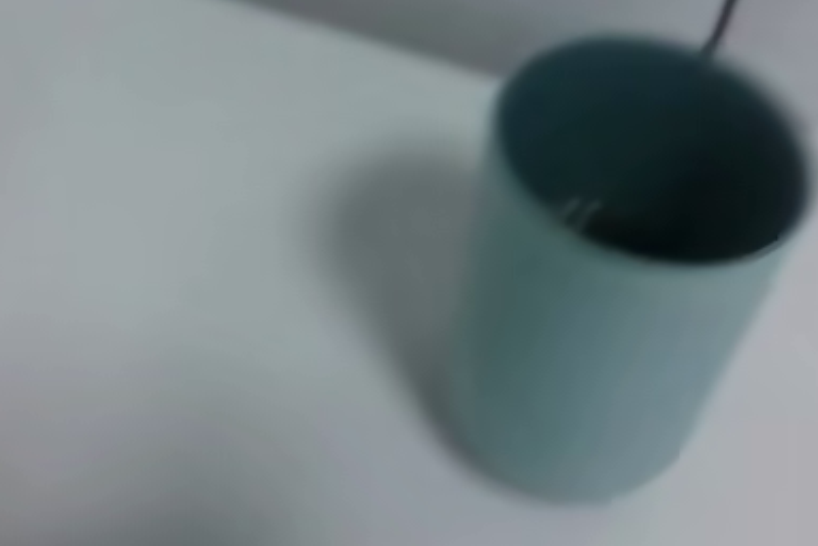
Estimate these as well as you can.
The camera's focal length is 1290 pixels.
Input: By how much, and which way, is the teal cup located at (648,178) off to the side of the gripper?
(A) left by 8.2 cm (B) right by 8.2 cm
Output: B
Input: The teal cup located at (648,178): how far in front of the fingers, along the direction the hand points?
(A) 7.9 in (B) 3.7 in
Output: A
